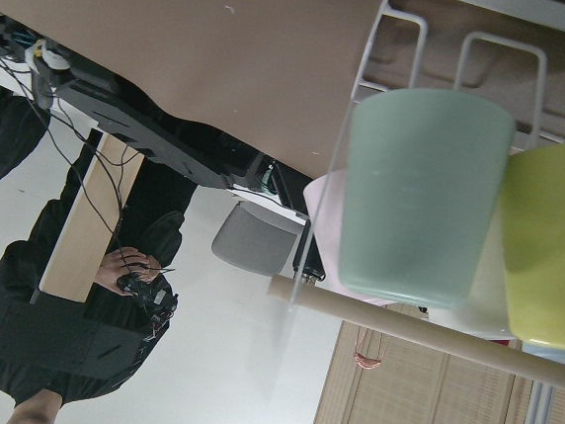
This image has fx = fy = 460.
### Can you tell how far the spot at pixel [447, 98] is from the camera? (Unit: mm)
Around 185 millimetres

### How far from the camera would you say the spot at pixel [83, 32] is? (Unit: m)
Around 0.420 metres

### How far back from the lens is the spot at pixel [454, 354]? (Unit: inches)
Around 9.8 inches

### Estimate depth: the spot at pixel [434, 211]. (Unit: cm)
Around 18.2 centimetres

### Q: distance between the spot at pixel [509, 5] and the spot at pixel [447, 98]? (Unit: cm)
Around 8.2 centimetres

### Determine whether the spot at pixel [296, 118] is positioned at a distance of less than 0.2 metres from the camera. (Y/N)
N

